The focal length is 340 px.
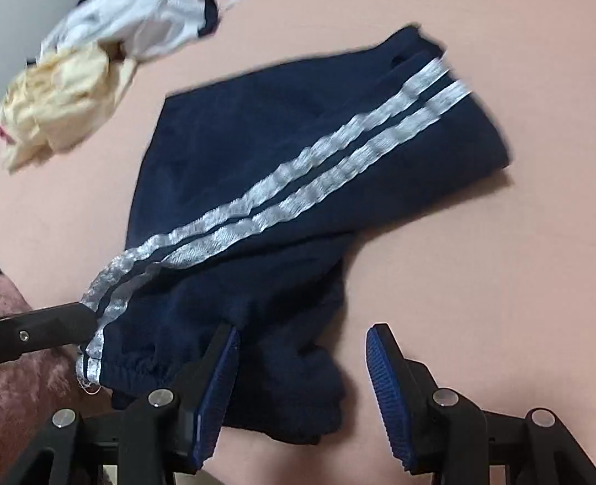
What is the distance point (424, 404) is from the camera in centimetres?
7.3

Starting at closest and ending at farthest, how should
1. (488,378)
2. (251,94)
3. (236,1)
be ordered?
(488,378)
(251,94)
(236,1)

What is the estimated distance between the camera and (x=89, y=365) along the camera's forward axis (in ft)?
0.46

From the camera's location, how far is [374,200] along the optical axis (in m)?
0.16

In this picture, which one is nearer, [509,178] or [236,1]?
[509,178]

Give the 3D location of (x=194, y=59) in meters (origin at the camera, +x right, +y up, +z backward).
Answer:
(-0.113, 0.198, -0.320)

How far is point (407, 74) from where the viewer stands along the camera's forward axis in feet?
0.51

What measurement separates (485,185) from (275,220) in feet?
0.38

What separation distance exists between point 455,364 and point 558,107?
0.19 m

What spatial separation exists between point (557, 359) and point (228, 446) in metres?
0.17

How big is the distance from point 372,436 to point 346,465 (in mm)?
19

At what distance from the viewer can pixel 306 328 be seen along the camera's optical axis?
0.15 m

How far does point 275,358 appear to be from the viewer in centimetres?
14.1

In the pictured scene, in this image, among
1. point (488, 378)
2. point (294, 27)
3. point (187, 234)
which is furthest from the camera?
point (294, 27)

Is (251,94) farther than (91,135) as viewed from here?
No

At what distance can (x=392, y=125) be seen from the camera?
0.504ft

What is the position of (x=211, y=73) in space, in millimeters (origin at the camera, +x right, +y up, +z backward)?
(-85, 164, -295)

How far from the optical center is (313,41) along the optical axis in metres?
0.27

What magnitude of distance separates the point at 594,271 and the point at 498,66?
0.538 ft

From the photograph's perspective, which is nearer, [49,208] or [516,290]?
[516,290]

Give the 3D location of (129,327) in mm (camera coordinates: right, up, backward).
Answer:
(-82, -41, -148)

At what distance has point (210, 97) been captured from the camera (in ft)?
0.85

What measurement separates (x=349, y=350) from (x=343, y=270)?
0.134 ft
